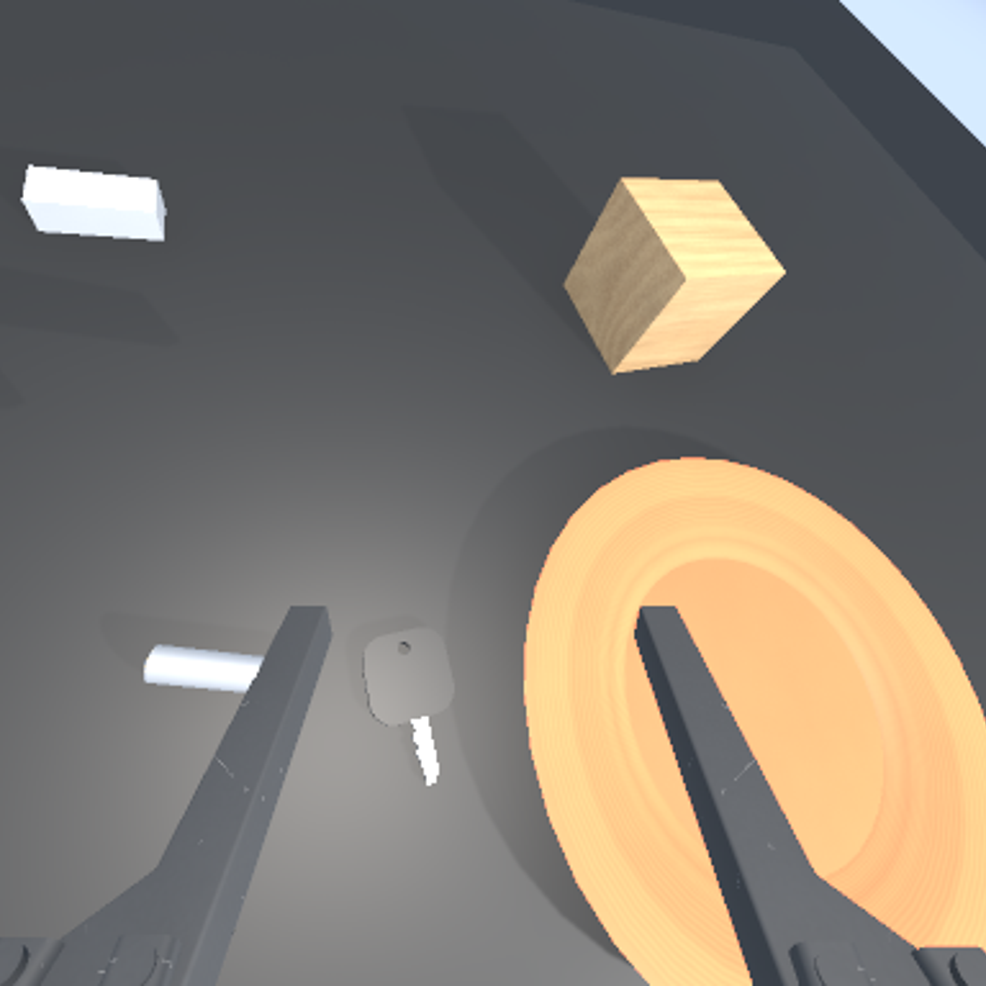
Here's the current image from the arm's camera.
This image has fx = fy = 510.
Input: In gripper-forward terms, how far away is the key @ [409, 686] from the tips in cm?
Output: 2.9 cm
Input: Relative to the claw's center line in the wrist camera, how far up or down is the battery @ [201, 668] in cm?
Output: 3.7 cm down
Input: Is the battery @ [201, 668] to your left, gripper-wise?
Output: yes
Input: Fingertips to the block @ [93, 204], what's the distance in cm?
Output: 22.7 cm
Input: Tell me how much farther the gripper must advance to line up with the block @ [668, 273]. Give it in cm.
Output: 15.1 cm
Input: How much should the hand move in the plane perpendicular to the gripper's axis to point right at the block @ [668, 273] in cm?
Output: 7.8 cm right, 5.0 cm up
